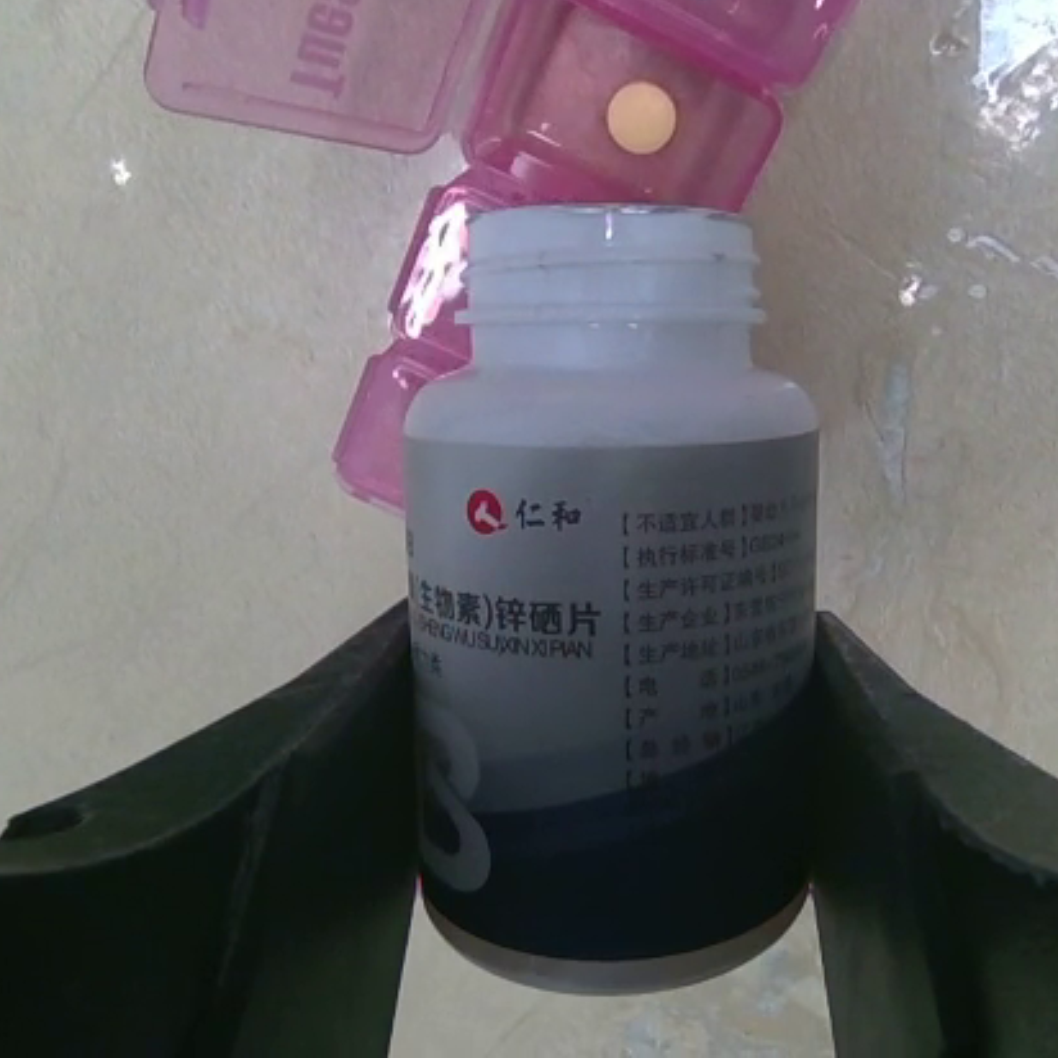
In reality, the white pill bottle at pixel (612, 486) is 4.6 centimeters wide.
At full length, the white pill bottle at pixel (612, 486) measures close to 8.5 centimeters.
